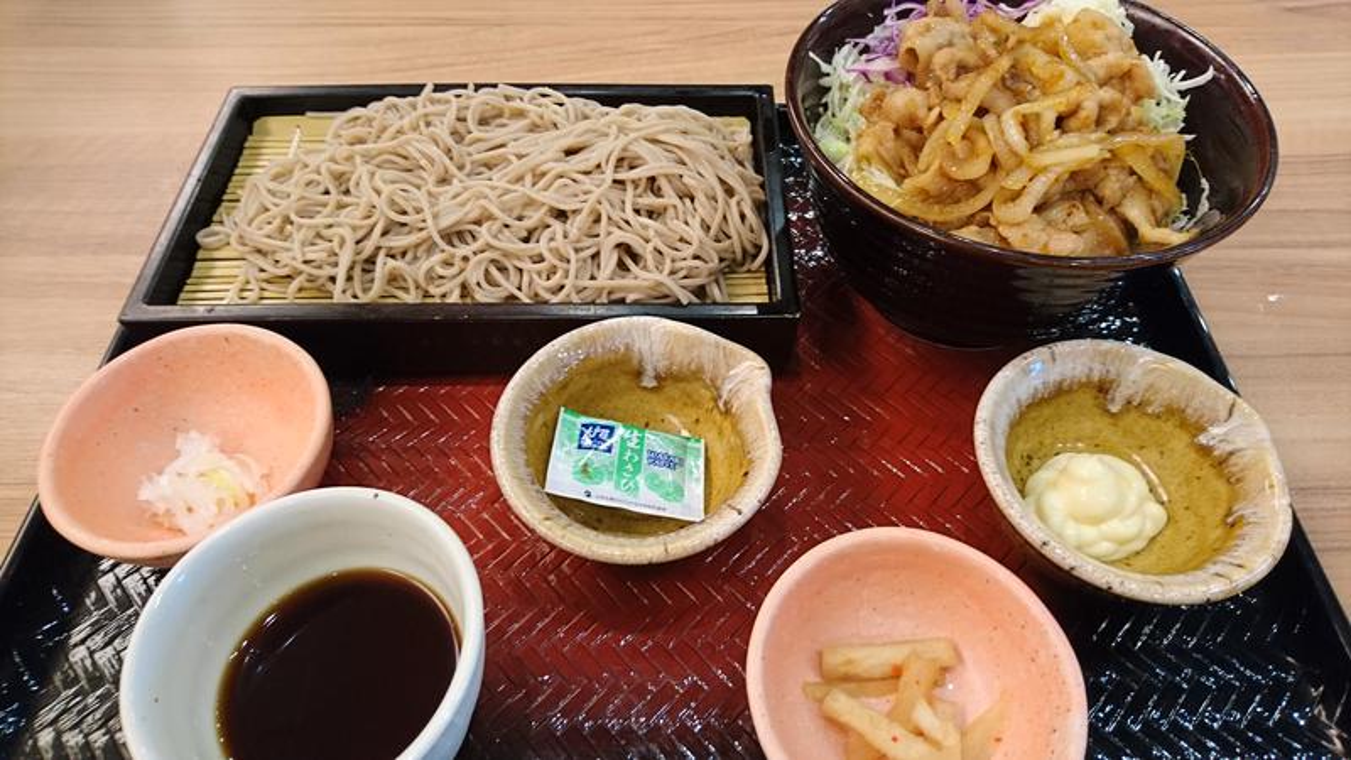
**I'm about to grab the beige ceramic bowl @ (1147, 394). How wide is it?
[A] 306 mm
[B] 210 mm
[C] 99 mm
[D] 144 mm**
C

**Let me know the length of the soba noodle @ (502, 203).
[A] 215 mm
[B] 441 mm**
A

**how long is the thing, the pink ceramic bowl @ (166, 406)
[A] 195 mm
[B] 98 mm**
B

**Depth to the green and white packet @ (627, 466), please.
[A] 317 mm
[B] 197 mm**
A

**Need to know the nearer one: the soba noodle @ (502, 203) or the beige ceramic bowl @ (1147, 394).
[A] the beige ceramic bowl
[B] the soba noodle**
A

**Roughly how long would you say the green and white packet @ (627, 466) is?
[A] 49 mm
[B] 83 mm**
A

